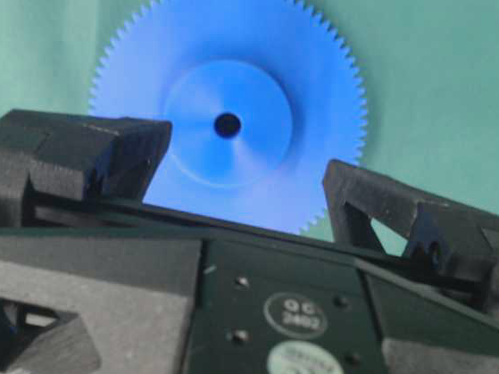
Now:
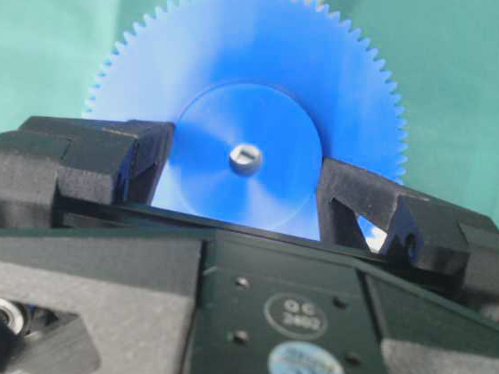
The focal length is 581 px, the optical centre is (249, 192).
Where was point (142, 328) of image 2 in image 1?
moved
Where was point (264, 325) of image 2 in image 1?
moved
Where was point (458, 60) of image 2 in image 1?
out of view
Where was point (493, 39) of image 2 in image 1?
out of view
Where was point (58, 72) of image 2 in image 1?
out of view
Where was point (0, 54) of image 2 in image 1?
out of view
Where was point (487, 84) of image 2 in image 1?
out of view
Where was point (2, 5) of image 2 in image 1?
out of view
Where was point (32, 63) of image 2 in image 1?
out of view
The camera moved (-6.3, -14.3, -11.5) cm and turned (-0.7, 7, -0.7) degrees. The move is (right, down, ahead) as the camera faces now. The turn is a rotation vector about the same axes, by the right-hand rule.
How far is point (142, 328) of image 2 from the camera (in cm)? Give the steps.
In image 1: it moved, so can't triangulate
Depth ≈ 8.9 cm
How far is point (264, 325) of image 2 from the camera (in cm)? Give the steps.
In image 1: it moved, so can't triangulate
Depth ≈ 8.5 cm
